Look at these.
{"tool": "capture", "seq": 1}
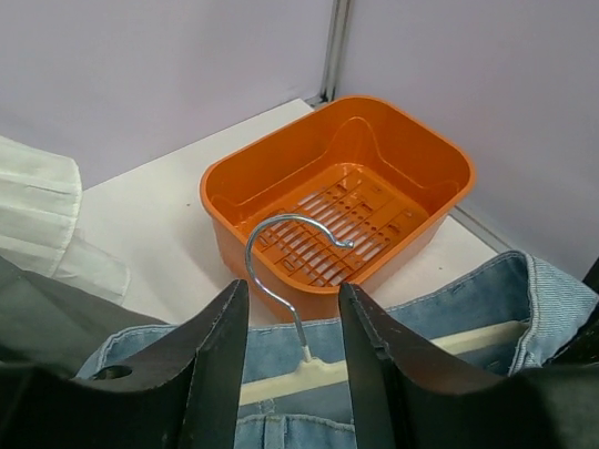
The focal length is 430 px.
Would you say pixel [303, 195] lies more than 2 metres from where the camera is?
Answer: no
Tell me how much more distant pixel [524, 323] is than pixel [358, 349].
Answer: 0.112 metres
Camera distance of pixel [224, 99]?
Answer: 0.884 metres
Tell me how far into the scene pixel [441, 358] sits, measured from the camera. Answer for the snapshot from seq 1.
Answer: 0.083 metres
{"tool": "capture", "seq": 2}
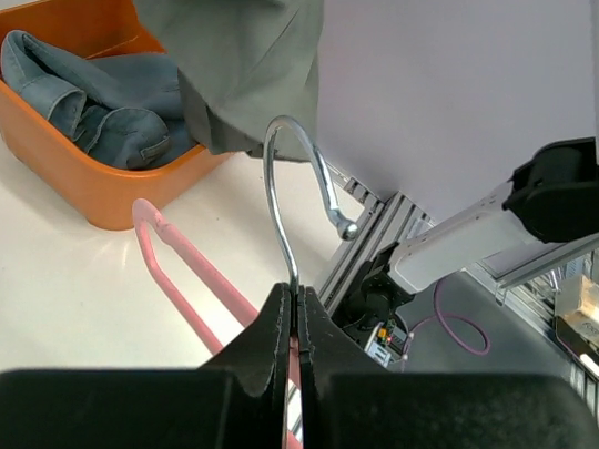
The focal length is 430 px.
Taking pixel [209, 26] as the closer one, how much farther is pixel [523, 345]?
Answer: 0.489 metres
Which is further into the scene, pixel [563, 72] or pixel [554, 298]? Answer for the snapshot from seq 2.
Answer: pixel [554, 298]
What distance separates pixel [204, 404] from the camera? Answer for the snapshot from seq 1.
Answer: 0.077 metres
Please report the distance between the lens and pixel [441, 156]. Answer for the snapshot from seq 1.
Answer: 0.722 metres
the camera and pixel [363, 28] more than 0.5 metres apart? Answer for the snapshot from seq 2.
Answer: yes
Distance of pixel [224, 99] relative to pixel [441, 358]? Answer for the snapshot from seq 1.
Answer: 0.866 metres
